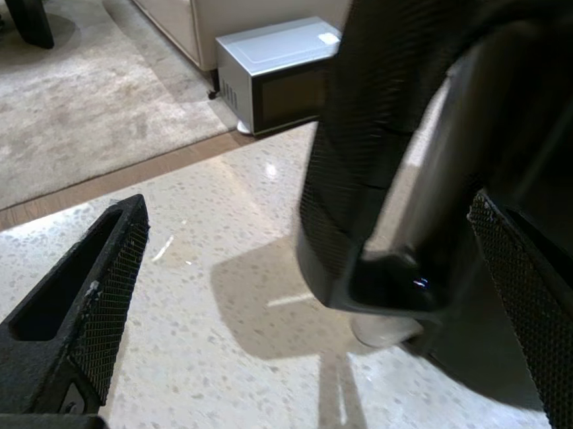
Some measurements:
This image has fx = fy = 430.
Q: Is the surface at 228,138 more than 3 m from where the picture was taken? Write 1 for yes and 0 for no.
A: 0
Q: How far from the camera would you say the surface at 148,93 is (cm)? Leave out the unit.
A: 191.0
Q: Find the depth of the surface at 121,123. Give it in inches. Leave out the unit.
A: 69.3
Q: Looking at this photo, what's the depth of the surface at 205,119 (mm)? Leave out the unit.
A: 1786
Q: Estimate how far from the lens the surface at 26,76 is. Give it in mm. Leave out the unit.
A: 2033
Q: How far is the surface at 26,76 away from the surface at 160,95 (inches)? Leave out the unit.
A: 28.2
